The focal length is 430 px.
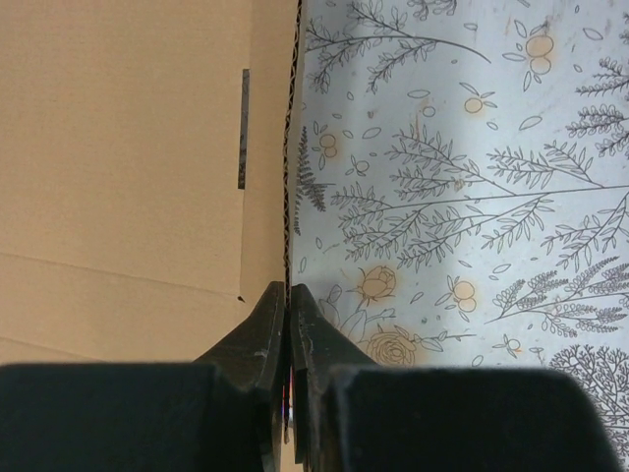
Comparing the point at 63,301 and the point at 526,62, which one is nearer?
the point at 526,62

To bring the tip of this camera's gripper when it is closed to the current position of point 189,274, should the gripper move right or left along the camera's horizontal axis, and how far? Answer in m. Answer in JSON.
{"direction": "left", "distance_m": 0.063}

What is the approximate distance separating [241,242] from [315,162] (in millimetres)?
62

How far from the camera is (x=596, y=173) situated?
21.8cm

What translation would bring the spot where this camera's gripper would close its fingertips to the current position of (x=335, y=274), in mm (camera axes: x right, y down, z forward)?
(21, 2, 91)

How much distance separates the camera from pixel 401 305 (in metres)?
0.233

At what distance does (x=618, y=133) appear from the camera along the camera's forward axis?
0.710 ft

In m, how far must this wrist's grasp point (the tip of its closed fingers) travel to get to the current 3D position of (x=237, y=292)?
0.094

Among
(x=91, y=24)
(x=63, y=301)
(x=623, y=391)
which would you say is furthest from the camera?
(x=63, y=301)

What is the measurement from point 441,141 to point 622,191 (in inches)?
3.53

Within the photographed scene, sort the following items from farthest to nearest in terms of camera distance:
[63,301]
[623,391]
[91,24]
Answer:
[63,301] → [91,24] → [623,391]

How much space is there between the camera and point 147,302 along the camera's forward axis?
0.808 ft

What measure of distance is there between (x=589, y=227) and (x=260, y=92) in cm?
18.0

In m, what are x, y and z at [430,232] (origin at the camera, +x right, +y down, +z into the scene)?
(0.062, -0.002, 0.231)

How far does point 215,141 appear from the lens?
0.752 ft

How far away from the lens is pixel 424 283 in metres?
0.231

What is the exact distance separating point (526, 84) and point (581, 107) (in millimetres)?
29

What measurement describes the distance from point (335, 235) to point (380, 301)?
44mm

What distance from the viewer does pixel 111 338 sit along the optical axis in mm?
253

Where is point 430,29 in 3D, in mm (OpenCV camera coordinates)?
(62, -110, 232)

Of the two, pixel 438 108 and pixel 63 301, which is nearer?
pixel 438 108

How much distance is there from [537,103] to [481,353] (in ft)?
0.432

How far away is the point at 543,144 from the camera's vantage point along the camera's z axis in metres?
0.222

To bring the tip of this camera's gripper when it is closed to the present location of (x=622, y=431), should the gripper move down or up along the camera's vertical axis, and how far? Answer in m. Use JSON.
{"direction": "down", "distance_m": 0.076}

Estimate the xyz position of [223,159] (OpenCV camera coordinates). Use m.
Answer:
(-0.050, -0.041, 0.229)

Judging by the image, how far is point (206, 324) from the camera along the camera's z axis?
0.242m
